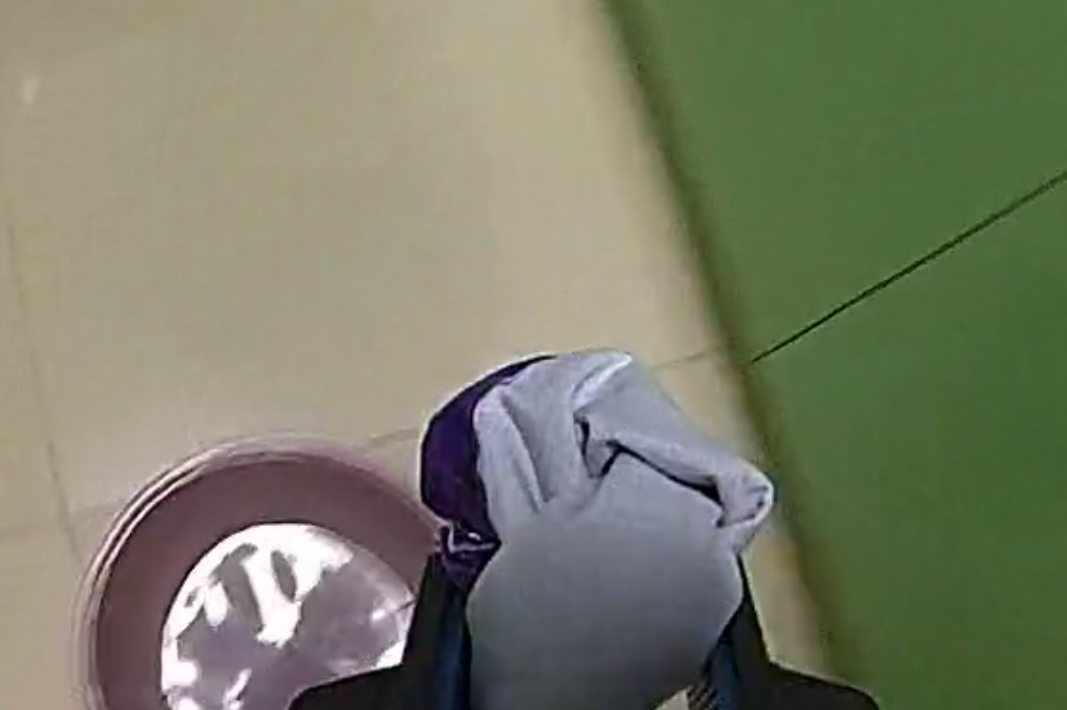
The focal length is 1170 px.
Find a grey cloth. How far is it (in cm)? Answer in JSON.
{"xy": [620, 511], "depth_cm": 10.1}
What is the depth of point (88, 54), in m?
0.779
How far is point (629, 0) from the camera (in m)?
0.845
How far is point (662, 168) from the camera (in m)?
0.864
